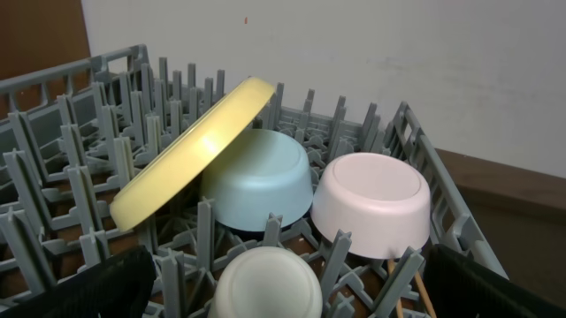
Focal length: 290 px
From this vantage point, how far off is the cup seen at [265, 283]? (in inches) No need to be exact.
6 inches
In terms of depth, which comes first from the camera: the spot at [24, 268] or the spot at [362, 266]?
the spot at [24, 268]
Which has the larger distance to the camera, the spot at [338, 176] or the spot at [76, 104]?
the spot at [76, 104]
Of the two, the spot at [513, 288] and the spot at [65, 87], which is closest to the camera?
the spot at [513, 288]
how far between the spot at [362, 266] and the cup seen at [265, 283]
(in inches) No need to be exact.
7 inches
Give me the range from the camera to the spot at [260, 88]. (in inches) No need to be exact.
9 inches
